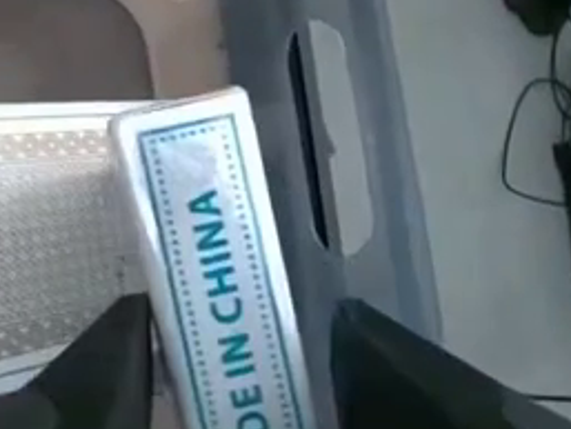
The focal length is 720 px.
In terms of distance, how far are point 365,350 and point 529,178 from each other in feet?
6.922

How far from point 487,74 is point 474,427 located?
6.675ft

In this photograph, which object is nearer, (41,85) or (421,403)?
(421,403)

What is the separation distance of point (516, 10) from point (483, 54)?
0.227m

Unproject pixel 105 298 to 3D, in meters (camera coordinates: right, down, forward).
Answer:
(-0.043, 0.020, 0.168)

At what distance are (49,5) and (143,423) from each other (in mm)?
143

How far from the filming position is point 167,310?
9.4 centimetres

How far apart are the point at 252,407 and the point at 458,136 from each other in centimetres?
185.2

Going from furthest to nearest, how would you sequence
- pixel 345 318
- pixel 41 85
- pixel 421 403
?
pixel 41 85
pixel 345 318
pixel 421 403

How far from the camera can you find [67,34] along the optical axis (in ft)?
0.639

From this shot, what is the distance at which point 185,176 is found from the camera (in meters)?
0.095

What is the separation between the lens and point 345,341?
99 mm

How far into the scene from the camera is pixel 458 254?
1837 millimetres

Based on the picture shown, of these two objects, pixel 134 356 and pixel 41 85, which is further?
pixel 41 85

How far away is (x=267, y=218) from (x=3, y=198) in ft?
0.269

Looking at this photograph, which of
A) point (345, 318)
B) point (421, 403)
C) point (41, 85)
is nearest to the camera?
point (421, 403)

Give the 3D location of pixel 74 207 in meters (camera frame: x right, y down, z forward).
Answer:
(-0.050, -0.002, 0.164)

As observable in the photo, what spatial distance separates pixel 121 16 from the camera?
0.208 metres

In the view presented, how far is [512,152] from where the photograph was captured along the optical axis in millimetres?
2046

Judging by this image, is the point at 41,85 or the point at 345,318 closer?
the point at 345,318

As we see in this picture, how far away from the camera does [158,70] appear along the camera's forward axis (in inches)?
8.45

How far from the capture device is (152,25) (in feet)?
0.706

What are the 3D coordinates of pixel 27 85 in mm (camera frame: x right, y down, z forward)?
(-70, -35, 185)
